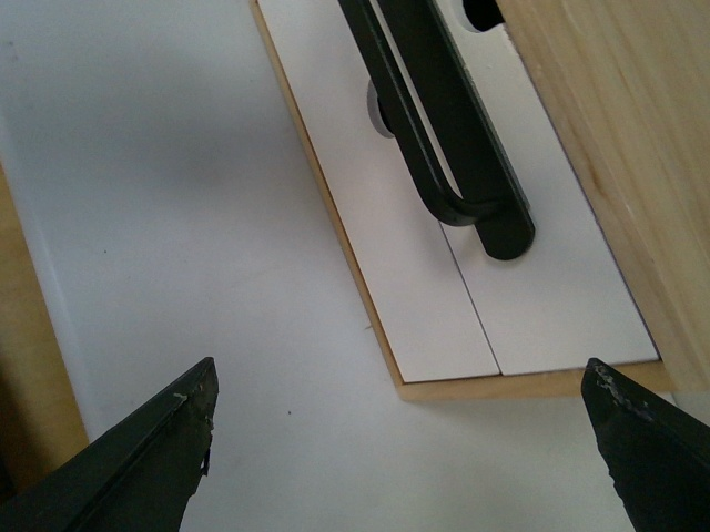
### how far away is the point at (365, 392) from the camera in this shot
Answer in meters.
0.311 m

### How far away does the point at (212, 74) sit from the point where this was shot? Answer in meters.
0.333 m

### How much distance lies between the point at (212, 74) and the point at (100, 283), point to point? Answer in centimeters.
17.7 cm

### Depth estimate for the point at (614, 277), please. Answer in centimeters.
15.7 cm

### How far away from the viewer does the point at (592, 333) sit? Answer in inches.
6.6 in

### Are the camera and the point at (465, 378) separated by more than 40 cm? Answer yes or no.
no

